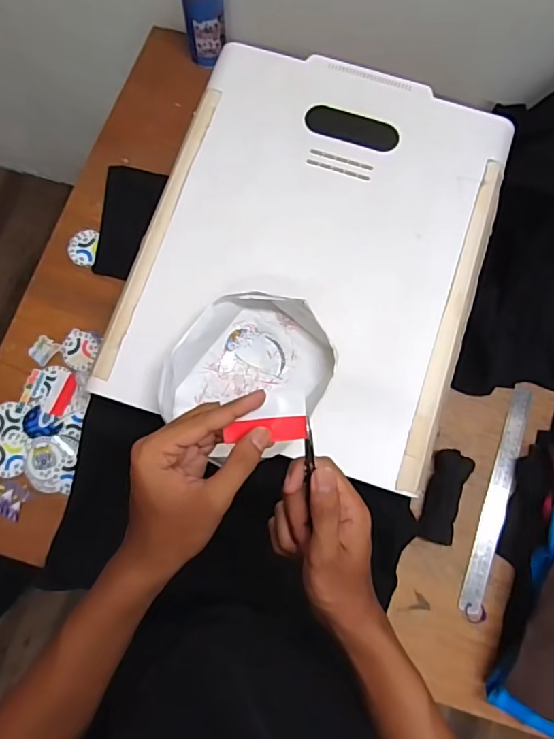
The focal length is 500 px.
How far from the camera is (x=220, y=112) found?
2.118ft

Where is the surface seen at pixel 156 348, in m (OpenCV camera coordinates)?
(-0.140, -0.025, 0.584)

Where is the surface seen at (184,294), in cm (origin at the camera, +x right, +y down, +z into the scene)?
(-11.0, -8.9, 59.5)

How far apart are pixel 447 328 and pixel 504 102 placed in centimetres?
47.1

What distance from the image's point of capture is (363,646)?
0.371m

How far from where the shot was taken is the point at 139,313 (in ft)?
1.952

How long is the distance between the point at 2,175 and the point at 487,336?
1715mm

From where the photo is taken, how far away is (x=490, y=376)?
2.318ft

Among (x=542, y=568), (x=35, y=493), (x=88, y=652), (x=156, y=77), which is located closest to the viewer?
(x=88, y=652)

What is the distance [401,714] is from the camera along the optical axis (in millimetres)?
366

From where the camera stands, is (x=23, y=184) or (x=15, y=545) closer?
(x=15, y=545)

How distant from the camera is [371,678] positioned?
14.69 inches

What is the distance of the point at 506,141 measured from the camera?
2.124 feet

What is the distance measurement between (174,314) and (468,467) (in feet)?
1.477

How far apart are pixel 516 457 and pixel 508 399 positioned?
0.086 meters

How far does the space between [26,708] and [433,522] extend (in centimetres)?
52.3

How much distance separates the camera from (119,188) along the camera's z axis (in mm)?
827

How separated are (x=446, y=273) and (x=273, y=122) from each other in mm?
293

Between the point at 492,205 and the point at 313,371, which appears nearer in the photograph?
the point at 313,371

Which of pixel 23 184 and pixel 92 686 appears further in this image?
pixel 23 184

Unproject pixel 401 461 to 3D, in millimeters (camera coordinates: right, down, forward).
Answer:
(139, 103, 555)

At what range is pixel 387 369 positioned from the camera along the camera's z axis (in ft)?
1.910

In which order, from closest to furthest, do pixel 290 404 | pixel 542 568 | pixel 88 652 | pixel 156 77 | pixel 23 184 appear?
1. pixel 88 652
2. pixel 290 404
3. pixel 542 568
4. pixel 156 77
5. pixel 23 184
